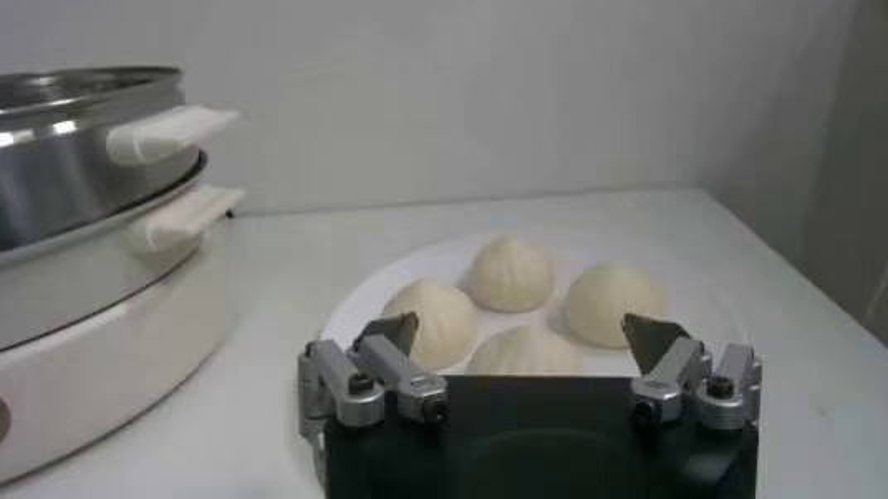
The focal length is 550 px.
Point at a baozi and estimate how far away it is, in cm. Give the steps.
Pixel: (511, 274)
Edge pixels: (474, 257), (548, 298)
Apparent size = sqrt((548 - 474)^2 + (298 - 257)^2) = 85 px
Physical size ≈ 7.4 cm
Depth = focal length * physical size / apparent size = 550 * 7.4 / 85 = 47.9 cm
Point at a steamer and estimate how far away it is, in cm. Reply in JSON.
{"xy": [75, 155], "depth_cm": 31.3}
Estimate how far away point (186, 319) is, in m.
0.397
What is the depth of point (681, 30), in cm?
66.4
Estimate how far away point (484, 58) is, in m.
0.671
